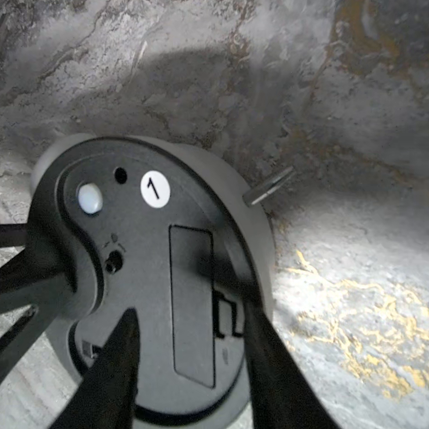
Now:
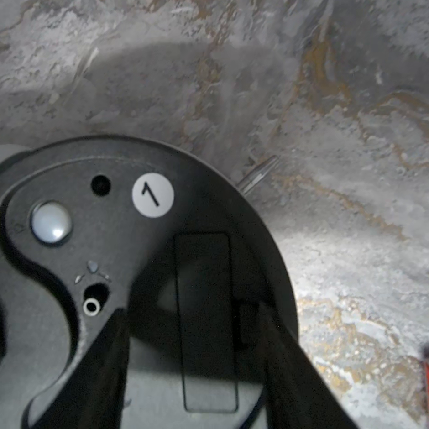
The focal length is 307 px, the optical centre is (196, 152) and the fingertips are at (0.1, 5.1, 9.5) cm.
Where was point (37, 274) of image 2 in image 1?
[80, 234]
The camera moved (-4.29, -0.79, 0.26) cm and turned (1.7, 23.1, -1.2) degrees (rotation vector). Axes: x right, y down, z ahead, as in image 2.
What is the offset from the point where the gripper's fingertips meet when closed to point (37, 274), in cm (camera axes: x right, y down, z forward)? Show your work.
Match in image 1: (80, 234)
Lens distortion: small
Without the rotation = (80, 234) rotated by (-1.7, -23.1, 1.2) degrees = (-104, 265)
Parallax in x = -104 − 37 = -141 px
Pixels from centre = -104 − 196 = -300 px
Depth = (focal length × move right − pixels from centre × move ahead) / parallax = (307 × (-4.29) − (-300) × 0.26) / (-141) = (-1317.03 − (-78)) / (-141) = -1239.03 / (-141) = 8.8 cm
Right of the camera ≈ -4.5 cm
Down from the camera ≈ 3.2 cm
From the fingertips = (right, down, depth) − fingertips = (-4.5, 3.2, 8.8) − (0.1, 5.1, 9.5) = (-4.6, -1.9, -0.7) cm
Between the fingers? no
